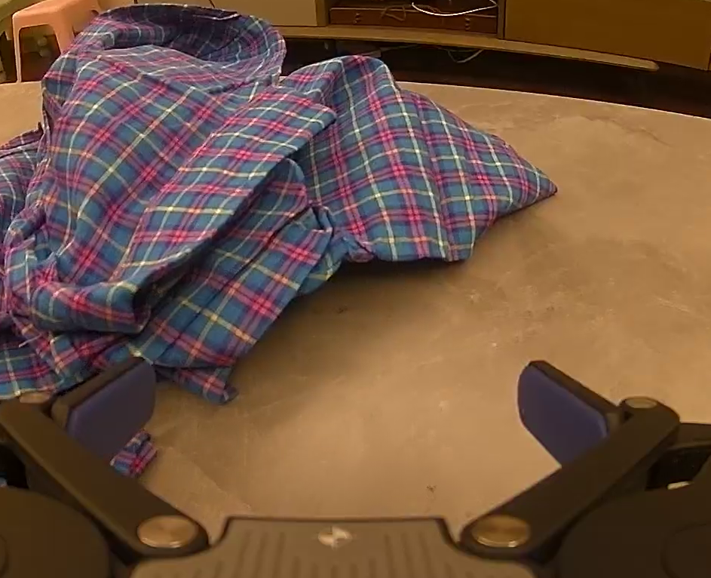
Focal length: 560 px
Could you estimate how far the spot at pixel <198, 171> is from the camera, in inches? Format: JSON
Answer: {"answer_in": 9.3}
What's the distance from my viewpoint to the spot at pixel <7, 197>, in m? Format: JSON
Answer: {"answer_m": 0.326}
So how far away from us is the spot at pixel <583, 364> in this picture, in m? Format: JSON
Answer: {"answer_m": 0.255}
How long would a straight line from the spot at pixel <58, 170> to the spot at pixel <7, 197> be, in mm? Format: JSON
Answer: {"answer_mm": 141}
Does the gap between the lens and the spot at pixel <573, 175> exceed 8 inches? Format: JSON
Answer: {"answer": true}
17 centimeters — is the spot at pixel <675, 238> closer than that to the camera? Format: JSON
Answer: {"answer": false}
